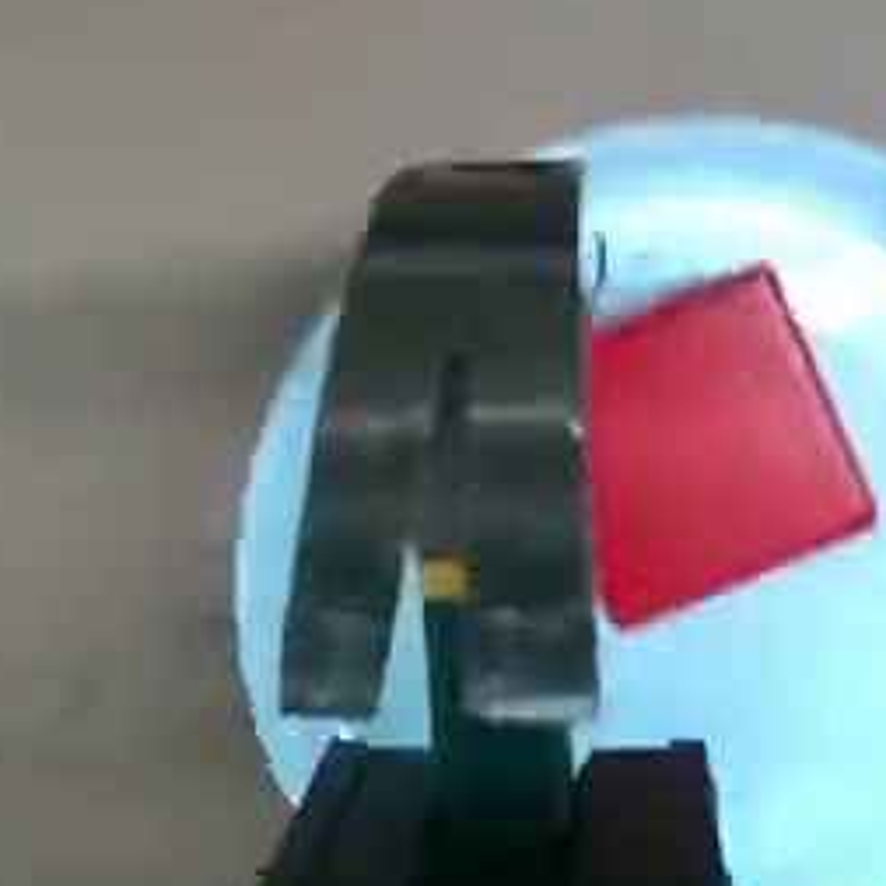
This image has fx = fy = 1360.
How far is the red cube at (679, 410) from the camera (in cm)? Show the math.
Physical span ~ 4.9 cm
Opposite edges: (639, 314), (752, 581)
Apparent span = sqrt((752 - 639)**2 + (581 - 314)**2) = 290 px
Depth = focal length * physical span / apparent span = 1360 * 4.9 / 290 = 23.0 cm
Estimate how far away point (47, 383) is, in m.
0.280
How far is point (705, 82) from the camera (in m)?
0.274
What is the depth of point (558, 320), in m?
0.122
